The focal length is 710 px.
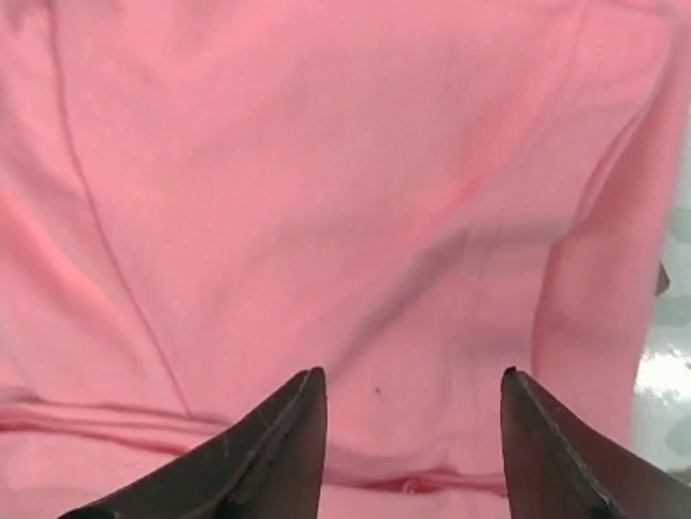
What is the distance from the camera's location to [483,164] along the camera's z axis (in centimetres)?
19.6

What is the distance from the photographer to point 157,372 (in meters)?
0.237

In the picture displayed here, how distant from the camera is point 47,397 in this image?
251mm

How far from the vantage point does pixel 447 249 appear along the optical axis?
0.662ft

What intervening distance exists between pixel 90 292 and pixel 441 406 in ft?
0.390

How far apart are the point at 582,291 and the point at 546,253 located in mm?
15

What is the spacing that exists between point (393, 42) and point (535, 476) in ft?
0.442

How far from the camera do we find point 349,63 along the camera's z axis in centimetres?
20.4

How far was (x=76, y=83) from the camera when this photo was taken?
0.227m

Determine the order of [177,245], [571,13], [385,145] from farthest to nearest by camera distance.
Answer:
[177,245]
[385,145]
[571,13]

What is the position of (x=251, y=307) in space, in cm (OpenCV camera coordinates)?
(-2.8, 1.5, 22.0)

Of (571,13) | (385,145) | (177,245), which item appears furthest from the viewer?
(177,245)

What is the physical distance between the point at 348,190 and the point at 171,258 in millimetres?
61

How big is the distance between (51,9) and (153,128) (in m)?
0.046

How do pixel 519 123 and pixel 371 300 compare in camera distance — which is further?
pixel 371 300

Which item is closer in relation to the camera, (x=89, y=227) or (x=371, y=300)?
(x=371, y=300)

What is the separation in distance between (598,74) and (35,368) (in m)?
0.203

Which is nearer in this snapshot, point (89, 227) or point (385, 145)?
point (385, 145)

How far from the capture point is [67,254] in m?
0.237

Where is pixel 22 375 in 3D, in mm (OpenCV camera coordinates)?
(-111, 40, 252)

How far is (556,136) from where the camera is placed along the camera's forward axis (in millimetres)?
186

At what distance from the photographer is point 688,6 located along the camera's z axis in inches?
6.94

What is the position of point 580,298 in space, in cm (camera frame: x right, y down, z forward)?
(6.7, 1.1, 19.5)
